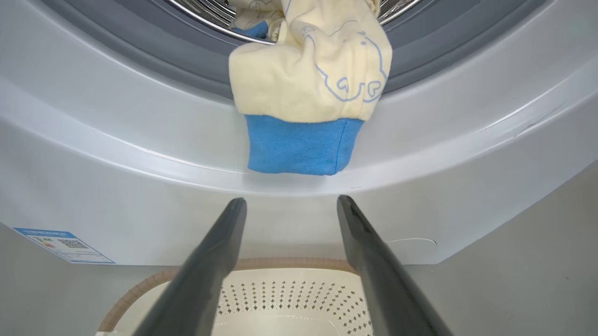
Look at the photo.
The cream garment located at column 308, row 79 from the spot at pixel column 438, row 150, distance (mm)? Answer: 131 millimetres
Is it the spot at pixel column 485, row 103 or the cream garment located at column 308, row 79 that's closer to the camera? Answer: The cream garment located at column 308, row 79
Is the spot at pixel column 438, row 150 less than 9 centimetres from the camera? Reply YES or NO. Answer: NO
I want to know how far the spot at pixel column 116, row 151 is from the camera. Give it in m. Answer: 0.164 metres
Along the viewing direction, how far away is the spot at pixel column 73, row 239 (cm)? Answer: 25.3 centimetres
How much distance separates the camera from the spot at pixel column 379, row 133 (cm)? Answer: 17.9 centimetres
